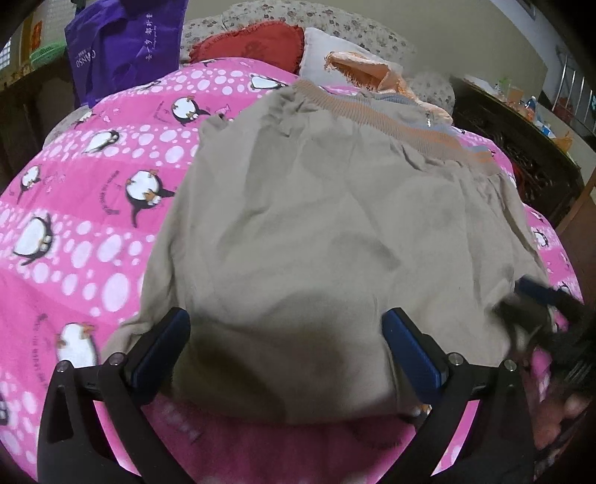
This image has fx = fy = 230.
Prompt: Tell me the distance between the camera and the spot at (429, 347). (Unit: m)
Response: 0.066 meters

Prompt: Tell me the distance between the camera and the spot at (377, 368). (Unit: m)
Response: 0.092 meters

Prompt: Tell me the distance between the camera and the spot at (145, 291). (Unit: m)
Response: 0.095 meters

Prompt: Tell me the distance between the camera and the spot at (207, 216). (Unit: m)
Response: 0.114 meters

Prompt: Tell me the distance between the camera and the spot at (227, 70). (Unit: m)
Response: 0.249 meters

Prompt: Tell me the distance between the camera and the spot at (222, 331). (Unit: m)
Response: 0.096 meters

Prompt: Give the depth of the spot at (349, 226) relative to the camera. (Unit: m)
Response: 0.124 meters

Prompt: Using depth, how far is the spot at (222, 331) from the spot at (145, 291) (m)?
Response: 0.043 meters

